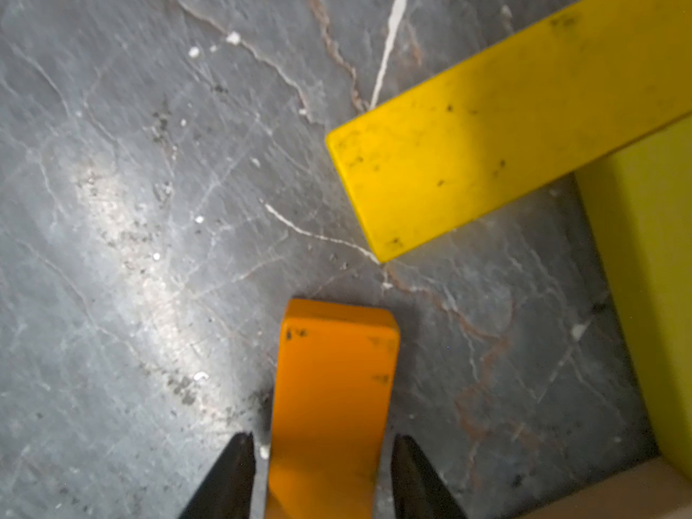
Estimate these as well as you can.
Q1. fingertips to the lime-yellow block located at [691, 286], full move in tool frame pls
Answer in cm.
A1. Right: 8.2cm, up: 4.3cm, forward: 0.8cm

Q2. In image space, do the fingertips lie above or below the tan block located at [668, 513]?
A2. Above

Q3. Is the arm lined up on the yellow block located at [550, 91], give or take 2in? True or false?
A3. False

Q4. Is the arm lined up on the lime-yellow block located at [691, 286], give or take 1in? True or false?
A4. False

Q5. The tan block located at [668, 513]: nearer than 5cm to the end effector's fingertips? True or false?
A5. False

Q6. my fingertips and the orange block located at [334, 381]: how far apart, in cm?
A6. 2.5cm

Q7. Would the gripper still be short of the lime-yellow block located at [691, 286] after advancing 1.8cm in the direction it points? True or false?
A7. False

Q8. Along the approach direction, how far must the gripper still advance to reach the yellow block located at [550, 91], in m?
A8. 0.015m

